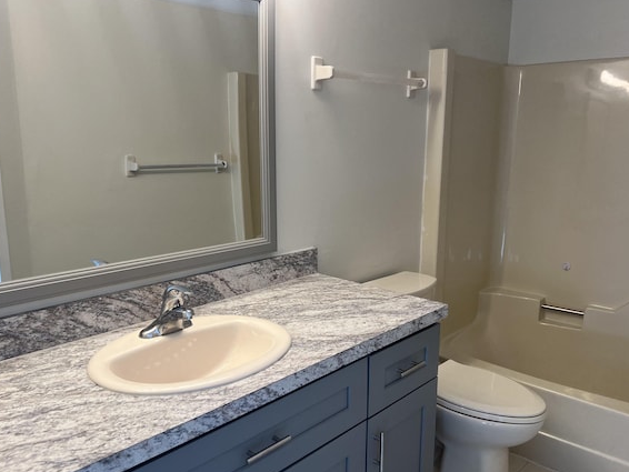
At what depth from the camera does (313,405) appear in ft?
3.96

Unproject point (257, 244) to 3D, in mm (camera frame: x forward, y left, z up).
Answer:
(1735, 189, -30)

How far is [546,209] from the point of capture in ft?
9.58

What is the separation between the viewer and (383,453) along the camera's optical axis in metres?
1.46

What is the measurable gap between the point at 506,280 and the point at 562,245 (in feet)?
1.22

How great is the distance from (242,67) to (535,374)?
7.17 ft

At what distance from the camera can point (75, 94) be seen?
4.15 ft

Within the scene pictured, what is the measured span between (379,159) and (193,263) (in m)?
1.00

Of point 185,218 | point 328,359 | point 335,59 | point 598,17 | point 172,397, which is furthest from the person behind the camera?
point 598,17

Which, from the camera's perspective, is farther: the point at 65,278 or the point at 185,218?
the point at 185,218

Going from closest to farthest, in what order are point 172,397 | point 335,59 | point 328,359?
point 172,397 → point 328,359 → point 335,59

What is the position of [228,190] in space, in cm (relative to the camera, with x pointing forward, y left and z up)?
(165, 27, 14)

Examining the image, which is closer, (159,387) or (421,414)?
(159,387)

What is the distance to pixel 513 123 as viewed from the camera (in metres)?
2.97

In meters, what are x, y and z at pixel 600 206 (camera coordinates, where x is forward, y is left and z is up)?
(2.73, -1.47, 0.15)

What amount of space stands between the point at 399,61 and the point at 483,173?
97 centimetres

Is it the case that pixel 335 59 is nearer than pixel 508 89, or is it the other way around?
pixel 335 59

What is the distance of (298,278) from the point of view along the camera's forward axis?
1878mm

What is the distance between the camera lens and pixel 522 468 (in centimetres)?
219

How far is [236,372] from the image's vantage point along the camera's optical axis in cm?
108

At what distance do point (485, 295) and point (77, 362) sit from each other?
2.37 m

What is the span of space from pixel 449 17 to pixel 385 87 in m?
0.60

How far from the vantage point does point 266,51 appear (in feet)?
5.50
